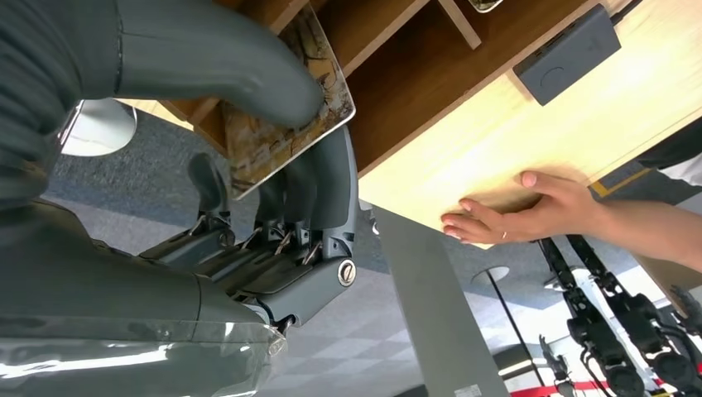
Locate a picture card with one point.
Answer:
(277, 137)

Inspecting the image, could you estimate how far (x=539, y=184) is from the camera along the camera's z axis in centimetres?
42.5
